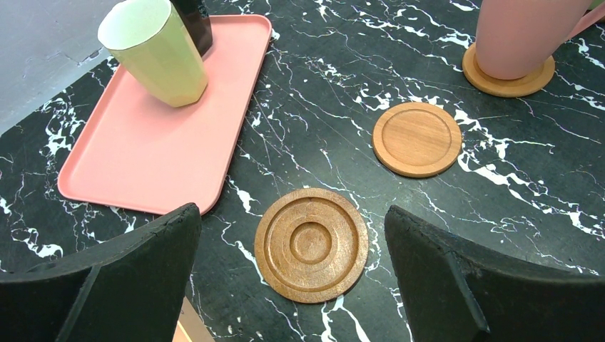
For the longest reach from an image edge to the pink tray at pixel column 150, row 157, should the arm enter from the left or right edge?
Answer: right
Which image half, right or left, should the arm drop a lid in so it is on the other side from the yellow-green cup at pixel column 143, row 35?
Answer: right
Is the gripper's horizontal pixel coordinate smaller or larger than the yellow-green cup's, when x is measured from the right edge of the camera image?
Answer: smaller
